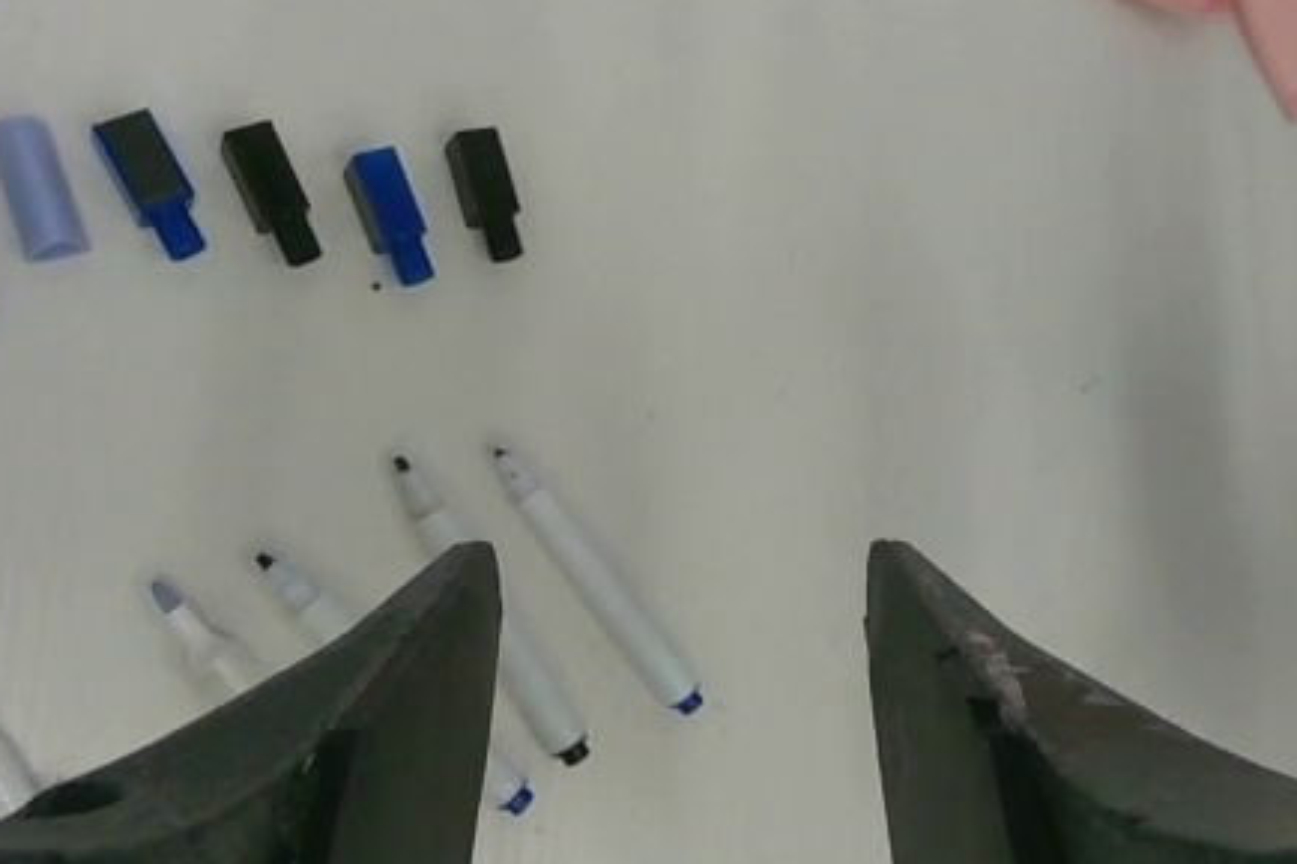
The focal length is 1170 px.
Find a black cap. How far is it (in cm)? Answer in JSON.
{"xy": [255, 162], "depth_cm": 27.1}
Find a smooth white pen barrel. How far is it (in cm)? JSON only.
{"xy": [4, 778], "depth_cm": 23.2}
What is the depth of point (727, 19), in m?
0.354
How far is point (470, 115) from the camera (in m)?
0.310
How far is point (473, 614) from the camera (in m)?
0.131
